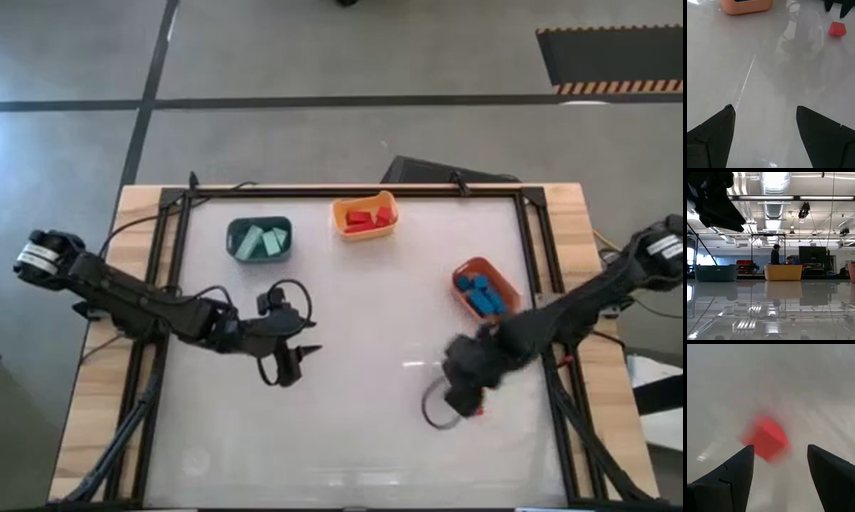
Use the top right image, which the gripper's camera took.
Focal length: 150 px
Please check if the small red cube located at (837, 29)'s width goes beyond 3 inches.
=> Nope
